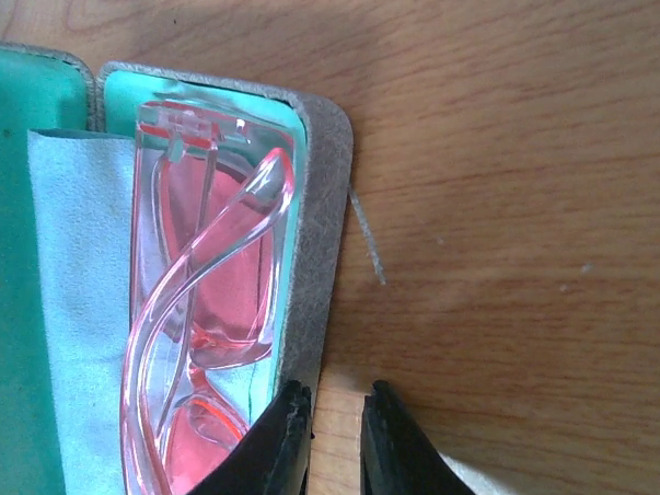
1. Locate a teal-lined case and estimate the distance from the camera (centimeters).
(317, 209), 7.9 centimetres
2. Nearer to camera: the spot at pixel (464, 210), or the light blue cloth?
the spot at pixel (464, 210)
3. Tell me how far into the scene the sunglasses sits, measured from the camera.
roughly 9.1 centimetres
